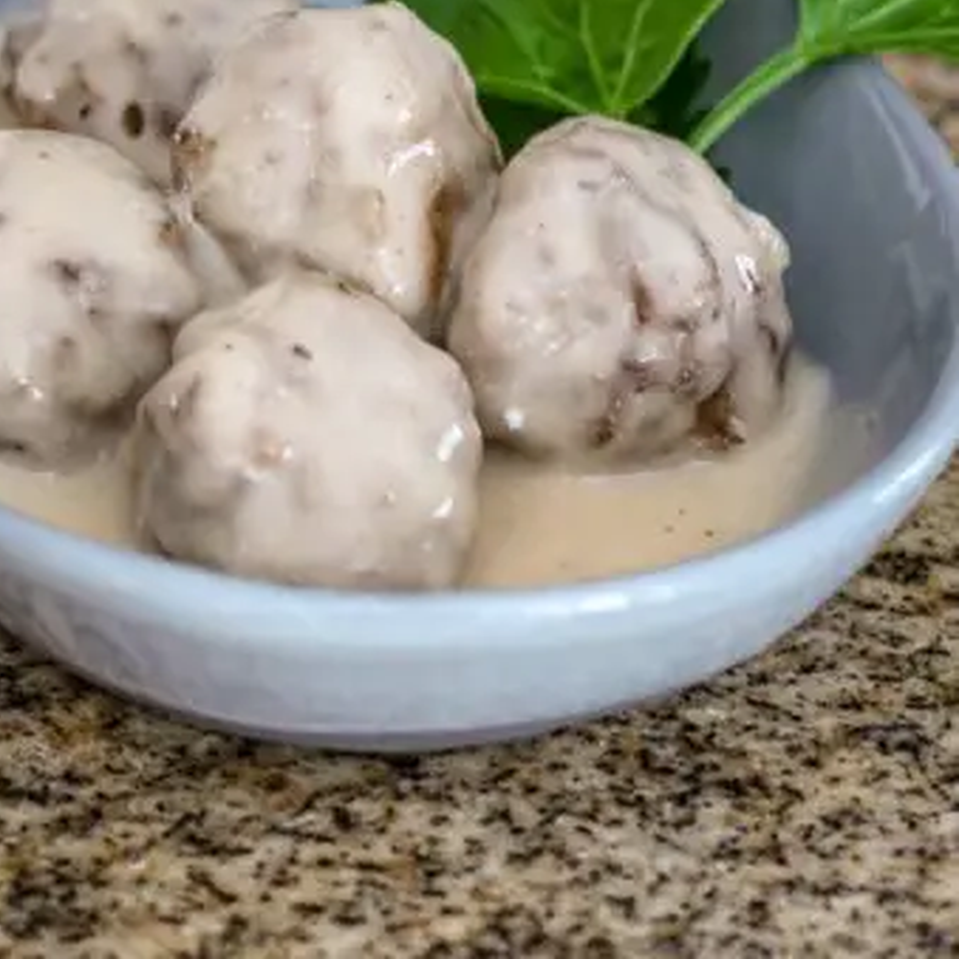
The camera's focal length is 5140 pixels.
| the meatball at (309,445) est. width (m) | 0.037 |
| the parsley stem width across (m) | 0.003 |
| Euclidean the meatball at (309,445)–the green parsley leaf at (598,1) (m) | 0.115 |
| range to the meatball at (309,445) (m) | 0.551 |
